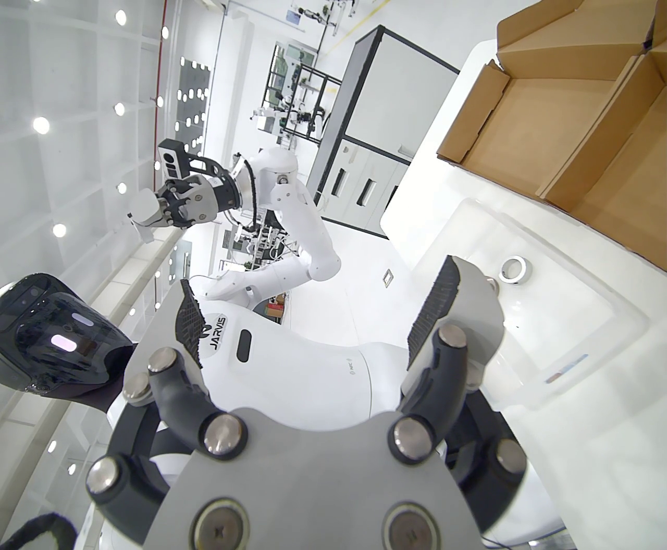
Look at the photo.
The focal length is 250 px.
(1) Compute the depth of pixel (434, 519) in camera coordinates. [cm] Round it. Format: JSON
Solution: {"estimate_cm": 4}
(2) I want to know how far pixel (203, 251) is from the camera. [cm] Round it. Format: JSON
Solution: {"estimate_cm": 573}
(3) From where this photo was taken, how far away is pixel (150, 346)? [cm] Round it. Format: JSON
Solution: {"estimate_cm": 8}
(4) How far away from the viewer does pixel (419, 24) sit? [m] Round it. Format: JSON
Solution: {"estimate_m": 2.40}
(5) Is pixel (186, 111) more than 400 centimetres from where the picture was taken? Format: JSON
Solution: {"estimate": true}
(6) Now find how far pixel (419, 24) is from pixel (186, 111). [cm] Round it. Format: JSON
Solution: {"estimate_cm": 454}
